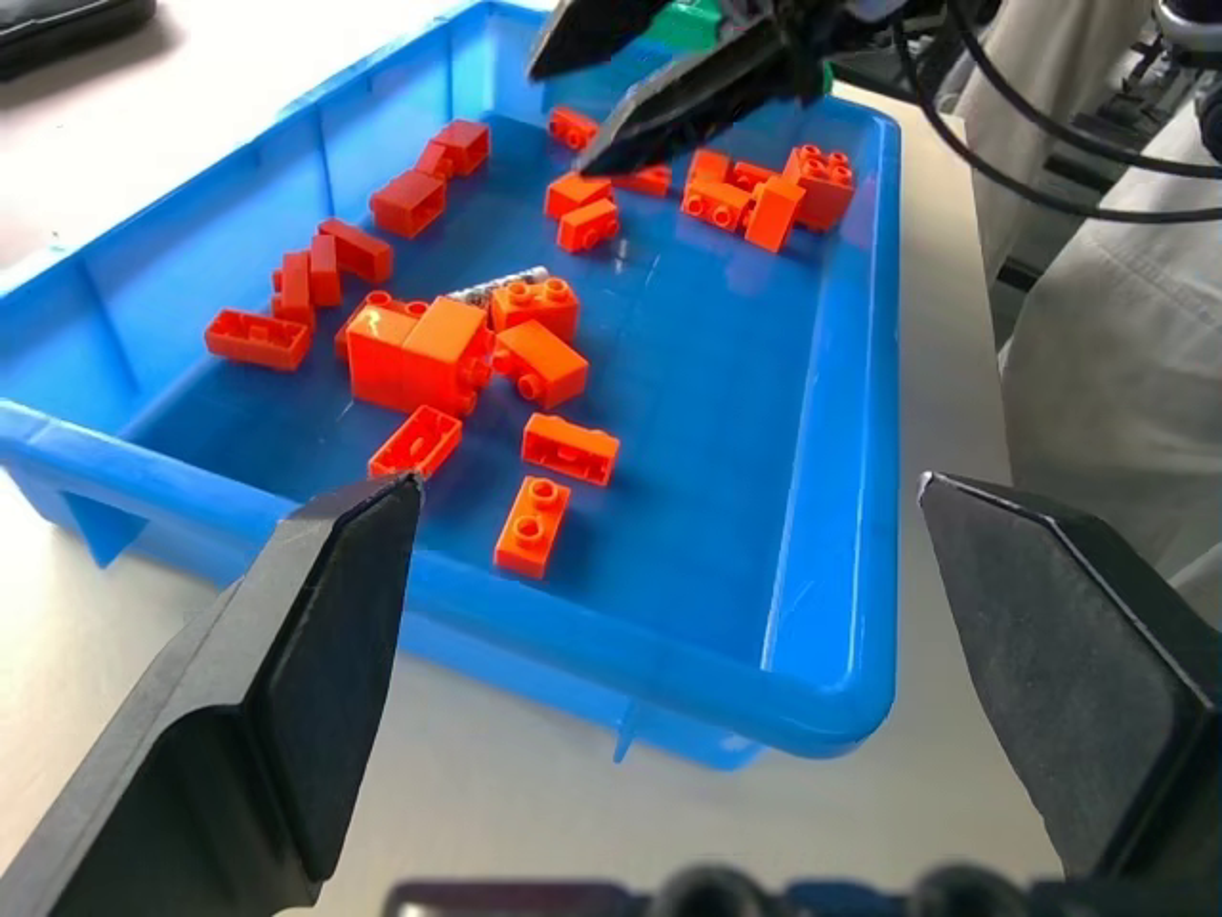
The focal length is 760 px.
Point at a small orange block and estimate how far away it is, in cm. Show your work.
Pixel: (531, 526)
Edge pixels: (509, 518), (556, 534)
Apparent span = √((556 − 509)² + (534 − 518)²) = 50 px
Real span ≈ 1.5 cm
Depth = focal length × real span / apparent span = 760 × 1.5 / 50 = 22.8 cm
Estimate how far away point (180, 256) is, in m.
0.234
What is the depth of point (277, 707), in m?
0.062
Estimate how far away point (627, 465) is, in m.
0.259
